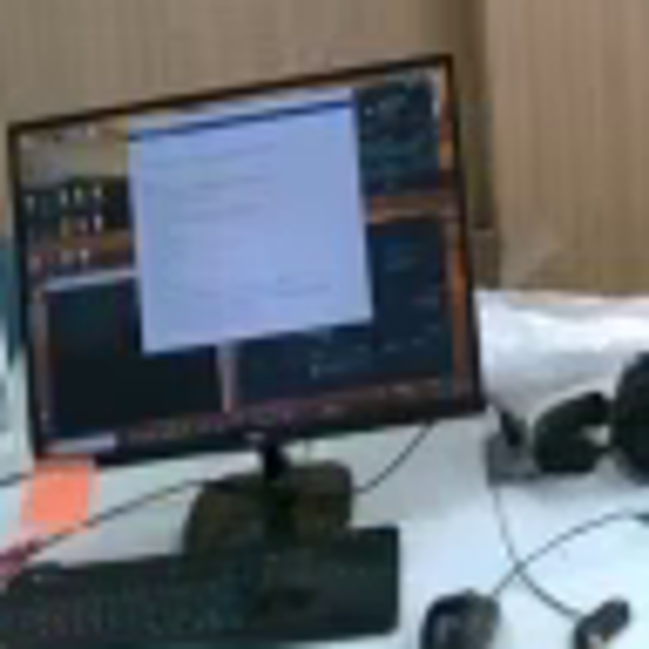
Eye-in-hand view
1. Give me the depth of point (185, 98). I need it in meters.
It's about 1.086 meters away.
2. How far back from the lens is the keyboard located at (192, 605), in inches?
Estimated at 38.2 inches.
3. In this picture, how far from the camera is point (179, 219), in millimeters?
It's 1092 millimeters away.
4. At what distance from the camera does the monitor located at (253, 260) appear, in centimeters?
About 108.9 centimeters from the camera.
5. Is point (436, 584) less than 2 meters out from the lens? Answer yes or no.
Yes
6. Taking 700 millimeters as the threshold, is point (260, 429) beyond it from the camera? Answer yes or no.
Yes
